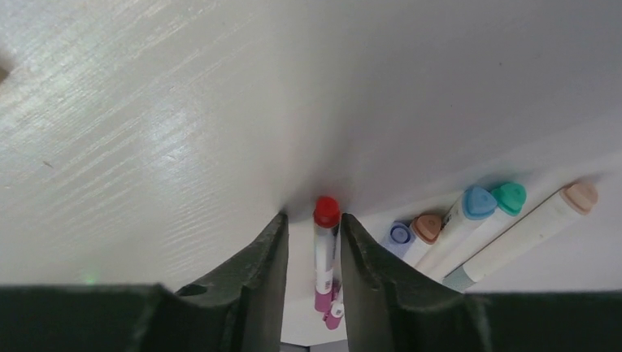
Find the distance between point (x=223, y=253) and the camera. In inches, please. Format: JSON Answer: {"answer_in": 7.0}
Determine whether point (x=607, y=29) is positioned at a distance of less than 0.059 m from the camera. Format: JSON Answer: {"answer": false}
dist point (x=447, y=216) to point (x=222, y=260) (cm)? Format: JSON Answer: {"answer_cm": 11.4}
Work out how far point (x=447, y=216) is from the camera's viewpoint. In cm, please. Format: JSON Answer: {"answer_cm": 15.3}
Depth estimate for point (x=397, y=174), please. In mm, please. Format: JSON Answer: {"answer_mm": 128}
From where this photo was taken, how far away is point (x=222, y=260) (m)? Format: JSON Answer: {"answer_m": 0.184}
